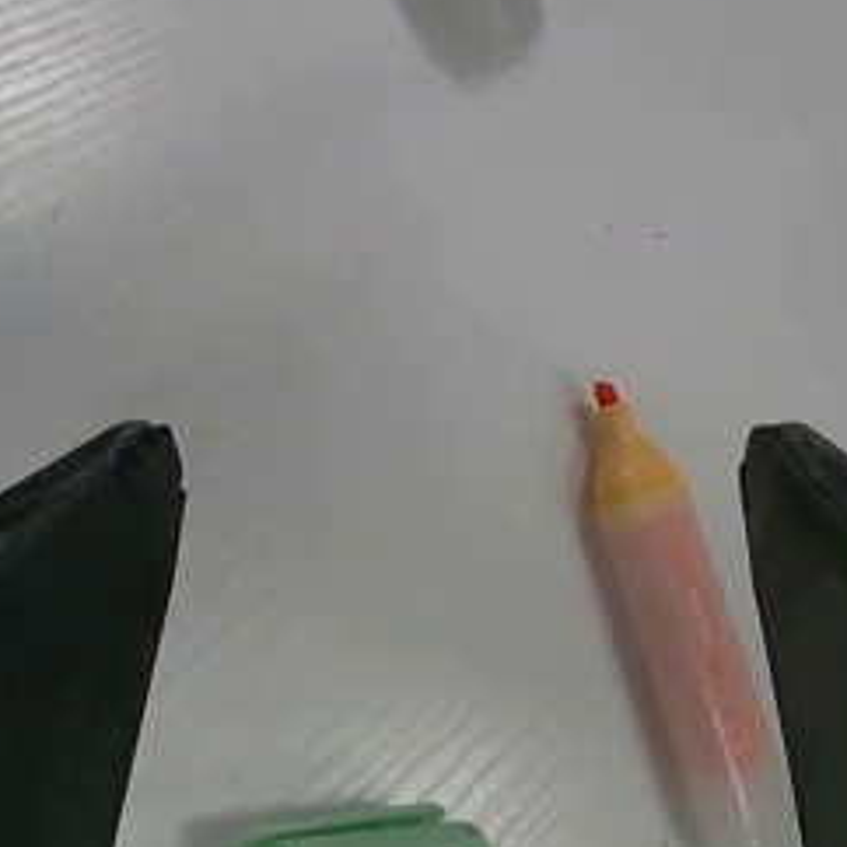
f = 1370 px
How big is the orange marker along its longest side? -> 10.6 cm
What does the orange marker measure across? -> 2.1 cm
